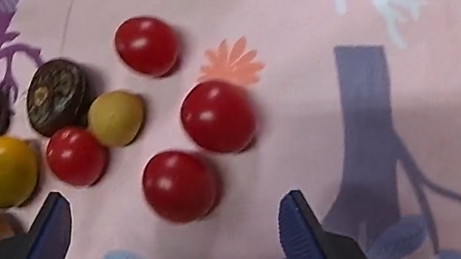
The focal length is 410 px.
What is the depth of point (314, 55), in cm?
18.1
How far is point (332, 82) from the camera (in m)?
0.17
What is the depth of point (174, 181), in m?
0.16
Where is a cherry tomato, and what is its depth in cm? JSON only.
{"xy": [180, 188], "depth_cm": 16.1}
